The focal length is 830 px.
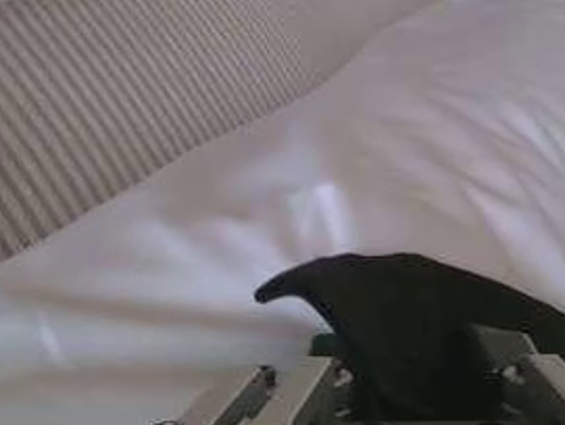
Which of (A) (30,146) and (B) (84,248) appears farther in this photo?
(A) (30,146)

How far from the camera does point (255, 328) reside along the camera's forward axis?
0.704 feet

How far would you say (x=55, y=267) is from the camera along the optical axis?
0.235m

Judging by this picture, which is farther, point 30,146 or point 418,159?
point 30,146

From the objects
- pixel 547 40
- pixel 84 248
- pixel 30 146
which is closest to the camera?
pixel 84 248

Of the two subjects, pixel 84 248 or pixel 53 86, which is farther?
pixel 53 86

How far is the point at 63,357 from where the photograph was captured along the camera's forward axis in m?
0.197

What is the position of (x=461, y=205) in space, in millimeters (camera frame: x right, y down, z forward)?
(65, -2, 292)

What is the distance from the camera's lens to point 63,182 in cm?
40.3

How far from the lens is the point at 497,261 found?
0.911ft

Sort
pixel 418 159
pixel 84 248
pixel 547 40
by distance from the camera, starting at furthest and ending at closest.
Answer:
pixel 547 40 > pixel 418 159 > pixel 84 248

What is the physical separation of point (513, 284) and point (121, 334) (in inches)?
5.38

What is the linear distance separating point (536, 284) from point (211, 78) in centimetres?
30.6

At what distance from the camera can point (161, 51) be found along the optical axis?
515 millimetres

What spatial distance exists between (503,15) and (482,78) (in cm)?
26.8

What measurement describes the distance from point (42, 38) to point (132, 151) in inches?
2.97

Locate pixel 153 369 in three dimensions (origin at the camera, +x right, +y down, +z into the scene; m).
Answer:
(-0.029, 0.036, 0.196)

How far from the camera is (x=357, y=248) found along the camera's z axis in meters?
0.245

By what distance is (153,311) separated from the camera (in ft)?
0.708

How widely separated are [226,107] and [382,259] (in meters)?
0.312

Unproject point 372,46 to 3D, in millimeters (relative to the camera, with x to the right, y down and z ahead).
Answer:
(66, -120, 591)

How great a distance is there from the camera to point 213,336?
21.0 cm

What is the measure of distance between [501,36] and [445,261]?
32.7 centimetres
